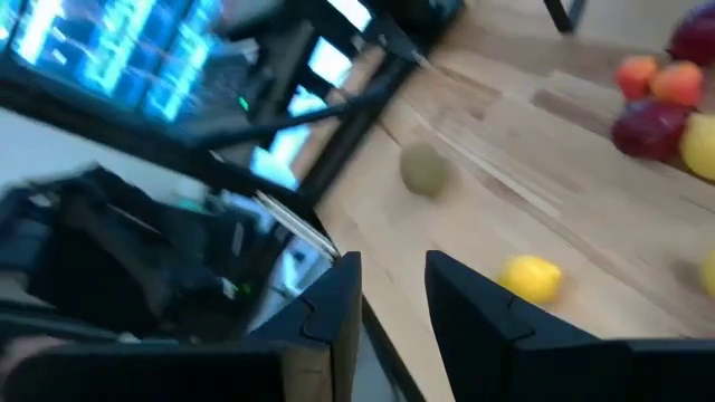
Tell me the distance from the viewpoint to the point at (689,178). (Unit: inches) Close to 11.2 in.
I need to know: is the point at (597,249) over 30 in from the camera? No
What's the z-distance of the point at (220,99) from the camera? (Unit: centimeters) Depth: 103.2 cm.
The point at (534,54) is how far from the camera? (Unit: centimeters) Maybe 42.6 cm.
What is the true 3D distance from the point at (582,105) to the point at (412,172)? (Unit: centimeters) About 19.2 cm, straight-line.
